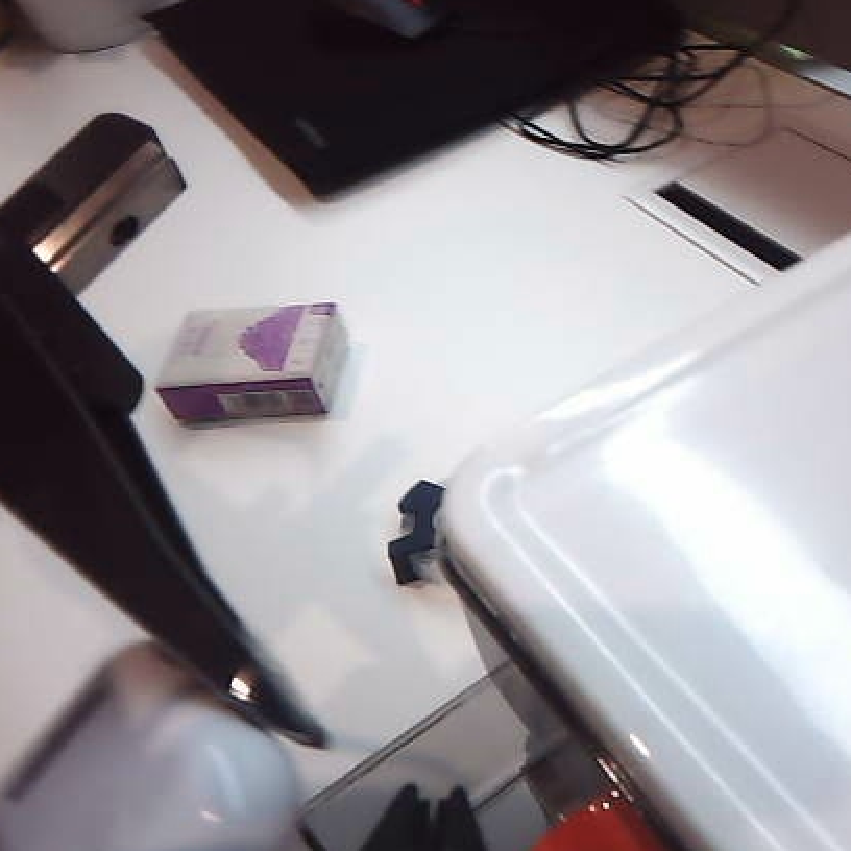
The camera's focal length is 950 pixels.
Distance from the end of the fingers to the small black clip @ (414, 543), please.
25.9 centimetres
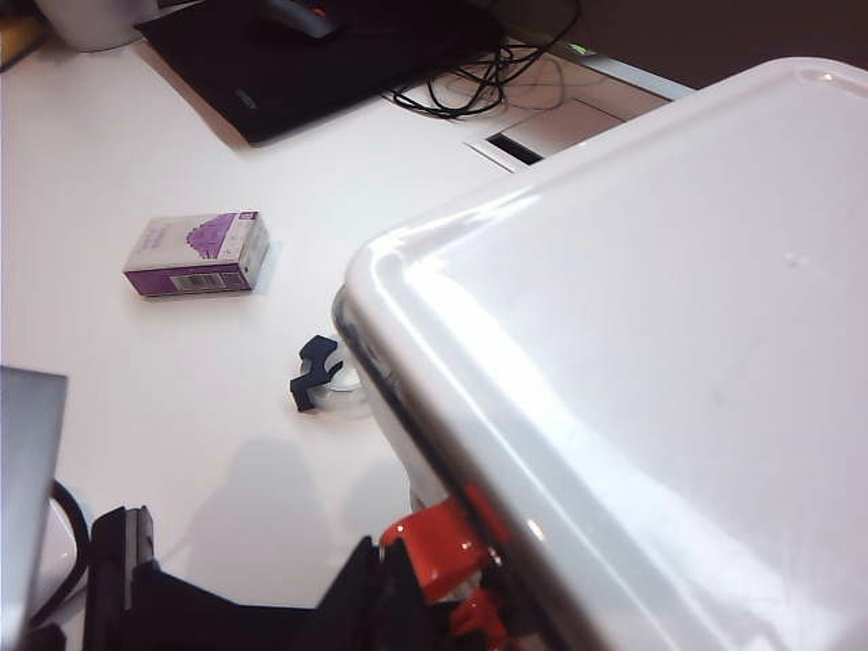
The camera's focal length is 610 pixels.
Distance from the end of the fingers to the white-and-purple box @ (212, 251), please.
32.3 centimetres
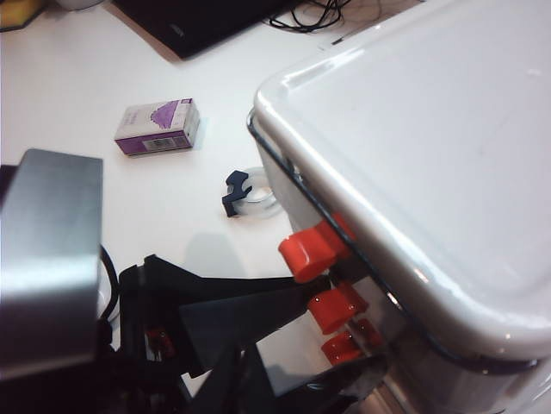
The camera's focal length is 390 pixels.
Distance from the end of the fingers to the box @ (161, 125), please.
33.5 centimetres
